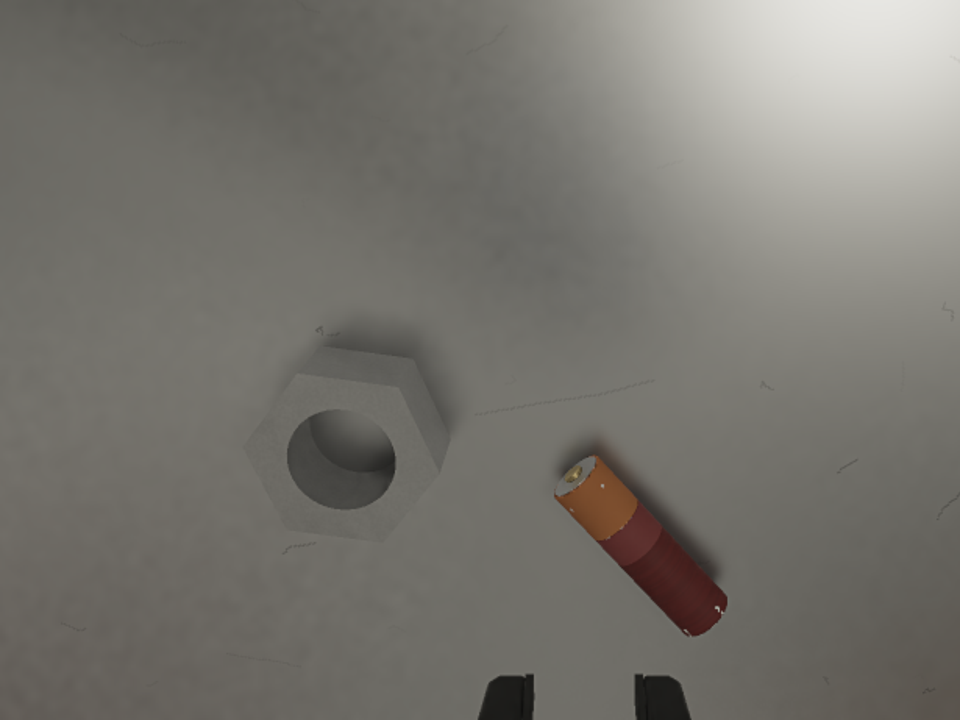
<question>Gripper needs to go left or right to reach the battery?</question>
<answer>Right, no doubt.</answer>
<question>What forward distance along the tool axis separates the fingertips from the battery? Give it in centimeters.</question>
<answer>The battery is 8.9 centimetres ahead.</answer>
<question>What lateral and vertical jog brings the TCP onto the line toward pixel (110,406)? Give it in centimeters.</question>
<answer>Slide 11.5 centimetres to the left and 0.3 centimetres up.</answer>
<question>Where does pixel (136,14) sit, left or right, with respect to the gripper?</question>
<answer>Left!</answer>
